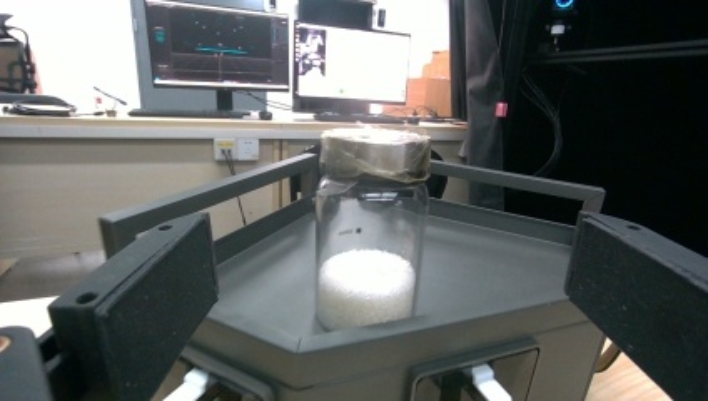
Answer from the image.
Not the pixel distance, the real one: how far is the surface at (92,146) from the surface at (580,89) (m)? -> 1.84 m
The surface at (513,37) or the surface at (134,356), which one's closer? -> the surface at (134,356)
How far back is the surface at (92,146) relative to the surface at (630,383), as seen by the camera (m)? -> 0.95 m
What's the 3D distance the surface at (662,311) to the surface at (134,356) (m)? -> 0.10 m
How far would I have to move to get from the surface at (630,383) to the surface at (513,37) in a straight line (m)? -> 1.37 m
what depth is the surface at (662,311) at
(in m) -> 0.07 m
